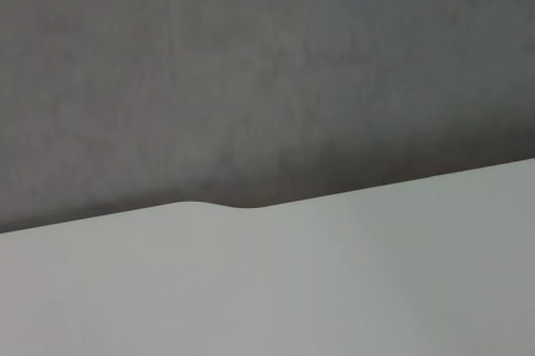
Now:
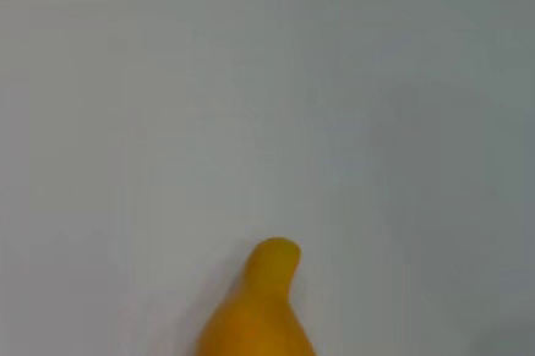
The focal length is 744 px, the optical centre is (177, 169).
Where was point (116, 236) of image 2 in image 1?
out of view
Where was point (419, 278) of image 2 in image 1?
out of view
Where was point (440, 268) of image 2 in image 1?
out of view
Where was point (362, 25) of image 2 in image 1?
[454, 288]
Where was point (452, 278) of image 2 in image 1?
out of view
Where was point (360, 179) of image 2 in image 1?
out of view
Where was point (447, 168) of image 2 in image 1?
out of view
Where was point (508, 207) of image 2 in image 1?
out of view
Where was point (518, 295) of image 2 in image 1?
out of view
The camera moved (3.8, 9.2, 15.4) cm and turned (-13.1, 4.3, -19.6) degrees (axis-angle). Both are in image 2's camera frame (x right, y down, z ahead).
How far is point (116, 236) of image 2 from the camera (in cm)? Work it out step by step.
In image 1: out of view, so can't triangulate
Estimated depth ~ 27.4 cm
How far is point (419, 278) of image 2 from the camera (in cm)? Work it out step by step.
In image 1: out of view, so can't triangulate
Estimated depth ~ 30.7 cm
